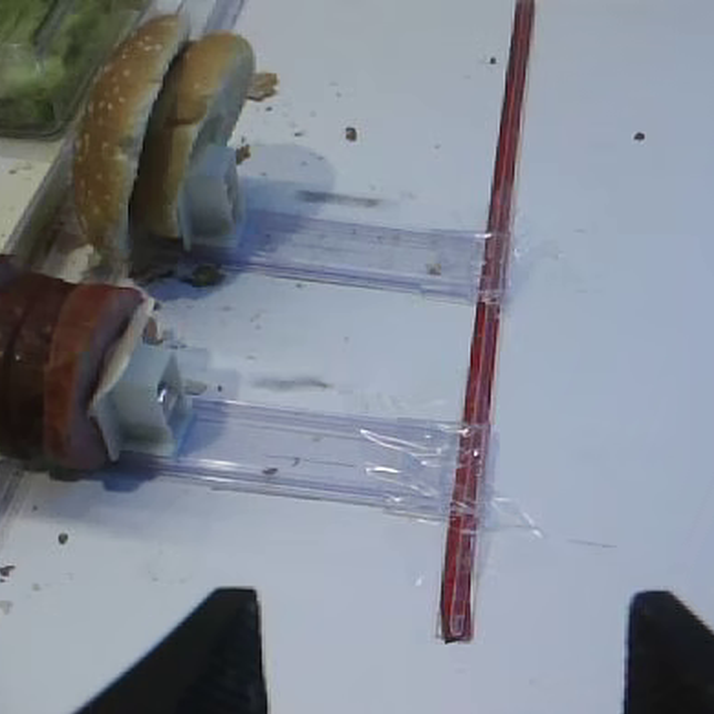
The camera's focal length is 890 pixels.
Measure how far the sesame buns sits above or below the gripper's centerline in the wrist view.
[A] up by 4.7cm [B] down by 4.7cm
A

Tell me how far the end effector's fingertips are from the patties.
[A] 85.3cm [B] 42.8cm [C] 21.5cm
C

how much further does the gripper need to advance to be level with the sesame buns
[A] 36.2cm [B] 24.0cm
B

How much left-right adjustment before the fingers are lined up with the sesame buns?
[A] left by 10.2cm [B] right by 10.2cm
A

